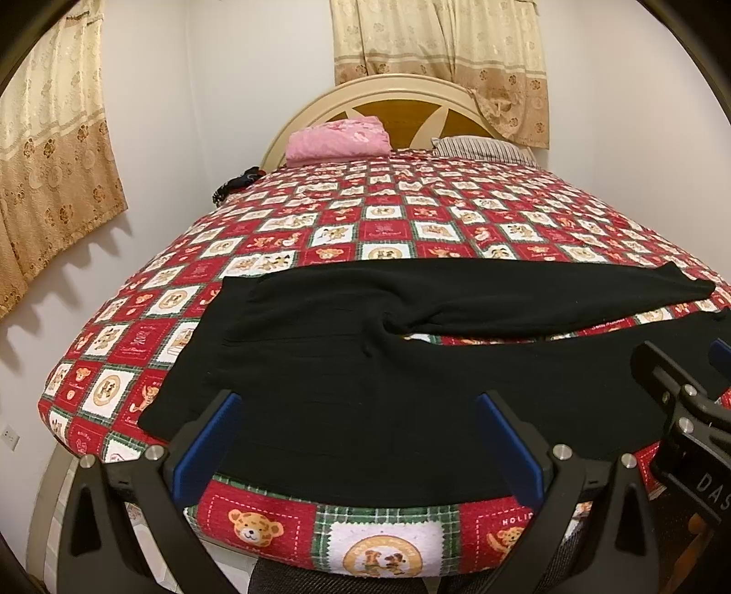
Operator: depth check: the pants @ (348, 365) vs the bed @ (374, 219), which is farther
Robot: The bed
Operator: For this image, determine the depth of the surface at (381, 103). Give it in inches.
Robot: Approx. 56.7 in
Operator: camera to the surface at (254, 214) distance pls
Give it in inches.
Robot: Approx. 27.7 in
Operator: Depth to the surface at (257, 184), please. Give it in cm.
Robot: Approx. 121.6 cm
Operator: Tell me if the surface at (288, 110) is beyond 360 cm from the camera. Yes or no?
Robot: No
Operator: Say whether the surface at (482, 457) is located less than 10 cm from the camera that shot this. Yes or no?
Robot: No
